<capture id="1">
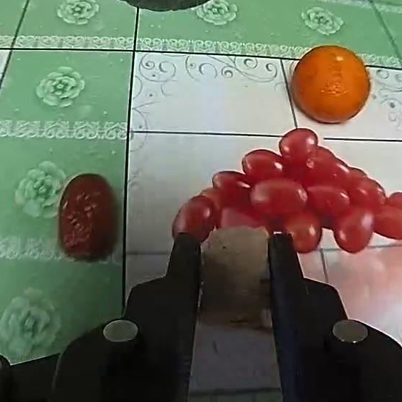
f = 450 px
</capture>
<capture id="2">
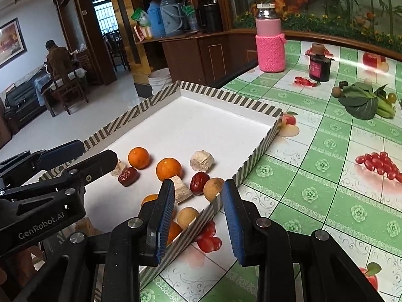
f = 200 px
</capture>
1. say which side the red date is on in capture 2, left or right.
Left.
